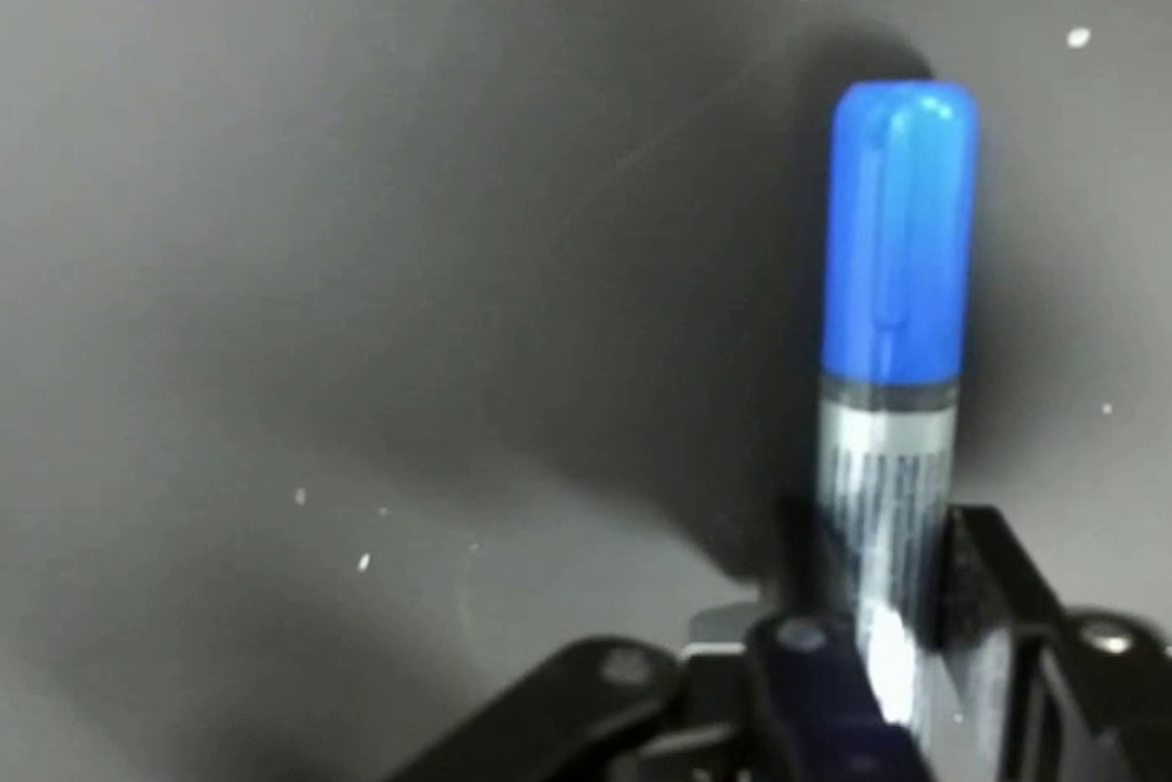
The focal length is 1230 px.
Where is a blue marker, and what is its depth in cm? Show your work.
Position in the image: (904, 119)
Opposite edges: (820, 400), (954, 410)
Span in the image = sqrt((954 - 820)^2 + (410 - 400)^2) = 134 px
Physical span ≈ 1.7 cm
Depth = focal length * physical span / span in the image = 1230 * 1.7 / 134 = 15.6 cm
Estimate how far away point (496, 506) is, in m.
0.18
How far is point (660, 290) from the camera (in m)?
0.17
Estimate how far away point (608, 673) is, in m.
0.12
